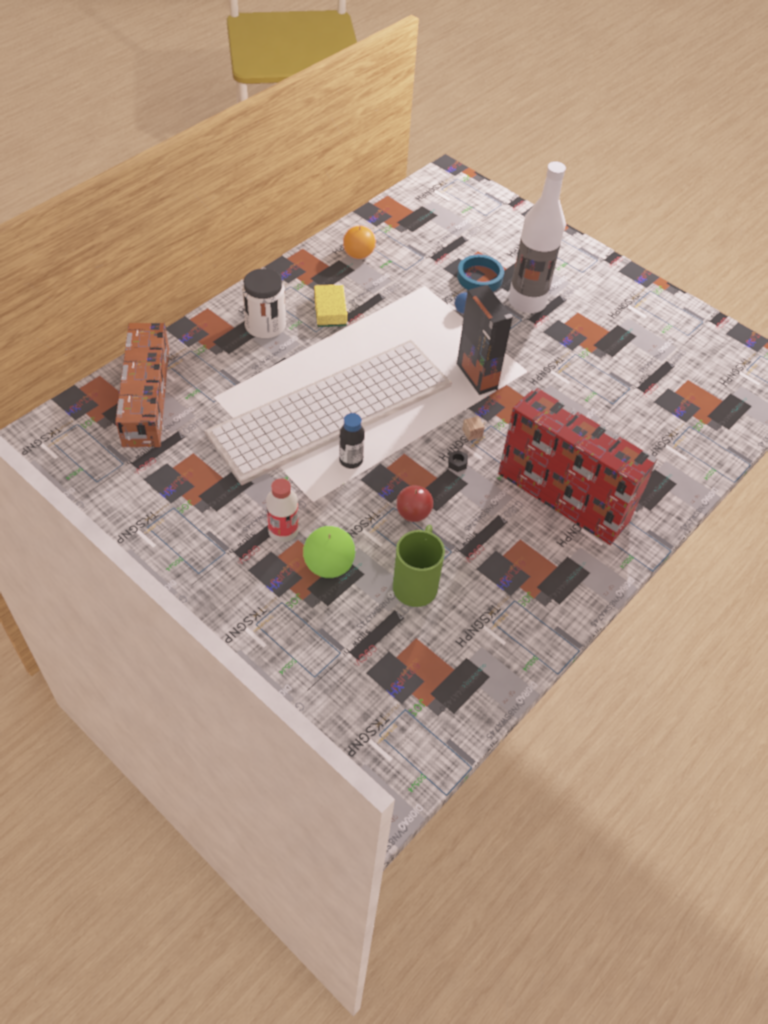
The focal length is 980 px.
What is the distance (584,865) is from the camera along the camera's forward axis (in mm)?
2210

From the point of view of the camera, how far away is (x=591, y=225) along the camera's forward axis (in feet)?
11.741

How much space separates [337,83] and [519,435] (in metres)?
0.911

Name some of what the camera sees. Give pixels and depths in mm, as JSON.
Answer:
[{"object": "jar", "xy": [264, 303], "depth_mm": 1762}]

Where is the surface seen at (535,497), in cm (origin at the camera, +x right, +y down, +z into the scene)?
(25.5, -2.4, 164.4)

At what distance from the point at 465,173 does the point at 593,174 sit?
70.61 inches

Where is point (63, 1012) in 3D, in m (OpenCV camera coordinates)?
(-0.650, 1.015, 1.984)

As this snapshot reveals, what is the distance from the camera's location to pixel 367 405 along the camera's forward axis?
5.669 feet

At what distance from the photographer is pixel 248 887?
1.968m

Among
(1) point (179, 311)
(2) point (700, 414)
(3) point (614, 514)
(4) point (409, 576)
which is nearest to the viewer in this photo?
(4) point (409, 576)

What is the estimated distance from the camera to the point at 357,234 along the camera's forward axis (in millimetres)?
1939

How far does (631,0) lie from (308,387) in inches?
150.10

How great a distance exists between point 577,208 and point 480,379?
7.069 feet

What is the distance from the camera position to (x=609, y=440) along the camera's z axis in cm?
150.6

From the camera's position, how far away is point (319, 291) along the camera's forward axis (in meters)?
1.880

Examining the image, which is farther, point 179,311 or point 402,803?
point 179,311

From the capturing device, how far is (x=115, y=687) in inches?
66.27

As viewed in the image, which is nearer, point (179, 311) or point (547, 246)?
point (547, 246)
